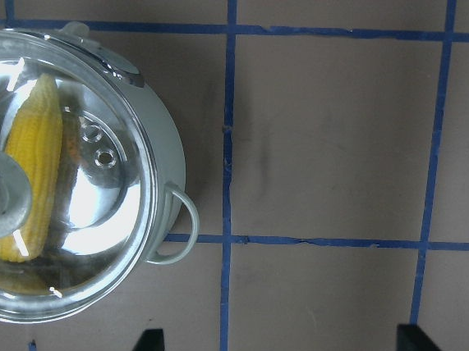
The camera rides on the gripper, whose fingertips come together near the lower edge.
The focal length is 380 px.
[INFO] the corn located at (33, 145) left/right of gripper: left
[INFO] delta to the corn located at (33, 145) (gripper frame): 21.1 cm to the left, then 8.8 cm up, then 19.7 cm forward
